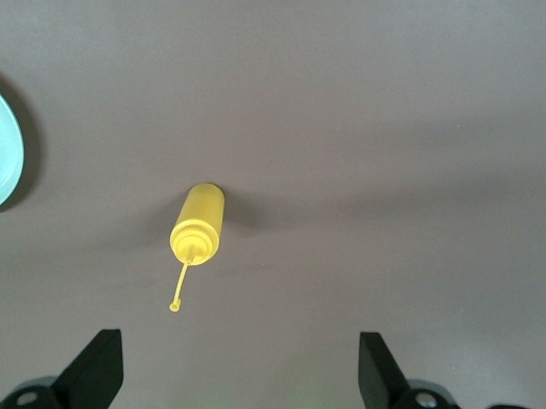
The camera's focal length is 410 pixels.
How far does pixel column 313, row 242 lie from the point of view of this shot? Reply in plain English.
Depth: 55.7 cm.
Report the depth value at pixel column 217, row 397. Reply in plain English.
I'd estimate 64.1 cm.
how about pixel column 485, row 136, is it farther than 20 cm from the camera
Yep.
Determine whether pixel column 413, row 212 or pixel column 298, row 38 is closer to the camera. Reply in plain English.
Closer: pixel column 298, row 38
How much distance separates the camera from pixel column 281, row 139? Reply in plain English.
Looks like 50.5 cm.
